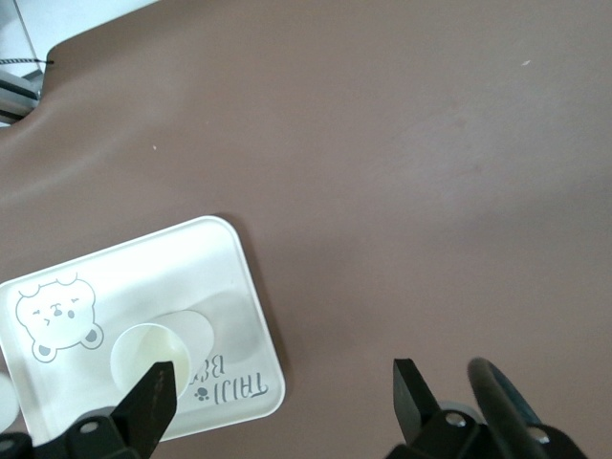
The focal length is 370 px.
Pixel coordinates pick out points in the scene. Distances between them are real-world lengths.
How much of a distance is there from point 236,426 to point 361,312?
190 millimetres

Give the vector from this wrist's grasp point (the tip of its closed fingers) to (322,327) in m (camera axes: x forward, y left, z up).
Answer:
(0.225, -0.026, -0.042)

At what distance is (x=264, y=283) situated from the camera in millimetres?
394

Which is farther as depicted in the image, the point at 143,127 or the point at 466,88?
the point at 143,127

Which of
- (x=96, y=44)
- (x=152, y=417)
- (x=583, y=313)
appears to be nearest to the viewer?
(x=152, y=417)

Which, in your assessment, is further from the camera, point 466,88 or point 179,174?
point 179,174

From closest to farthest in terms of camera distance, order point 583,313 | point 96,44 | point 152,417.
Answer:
point 152,417 → point 583,313 → point 96,44

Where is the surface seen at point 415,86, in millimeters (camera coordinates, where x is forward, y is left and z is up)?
(364, -106, 143)

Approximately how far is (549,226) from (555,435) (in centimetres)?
31.9

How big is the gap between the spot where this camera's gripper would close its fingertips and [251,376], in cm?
25.8

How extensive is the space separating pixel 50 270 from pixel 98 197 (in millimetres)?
100

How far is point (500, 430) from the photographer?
0.10 metres

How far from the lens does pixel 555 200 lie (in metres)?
0.35

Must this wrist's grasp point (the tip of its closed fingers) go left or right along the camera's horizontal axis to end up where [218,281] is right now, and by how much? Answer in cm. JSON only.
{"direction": "left", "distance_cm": 8.5}

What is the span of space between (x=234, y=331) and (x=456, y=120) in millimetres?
314

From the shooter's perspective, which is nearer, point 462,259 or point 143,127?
point 462,259

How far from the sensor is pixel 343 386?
0.39m

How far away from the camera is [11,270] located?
16.83 inches

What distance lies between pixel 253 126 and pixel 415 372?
1.028ft

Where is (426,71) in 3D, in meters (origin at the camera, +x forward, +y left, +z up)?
(0.362, -0.117, 0.158)

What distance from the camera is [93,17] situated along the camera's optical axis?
39.9 cm

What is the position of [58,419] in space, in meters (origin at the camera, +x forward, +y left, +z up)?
(0.431, 0.293, -0.222)

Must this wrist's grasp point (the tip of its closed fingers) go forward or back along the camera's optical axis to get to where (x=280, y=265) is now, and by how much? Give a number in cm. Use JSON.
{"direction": "forward", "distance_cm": 22.7}

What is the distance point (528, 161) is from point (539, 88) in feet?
0.23

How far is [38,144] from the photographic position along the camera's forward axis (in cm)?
41.4

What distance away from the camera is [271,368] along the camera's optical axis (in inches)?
15.52

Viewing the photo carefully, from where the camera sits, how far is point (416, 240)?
37.2cm
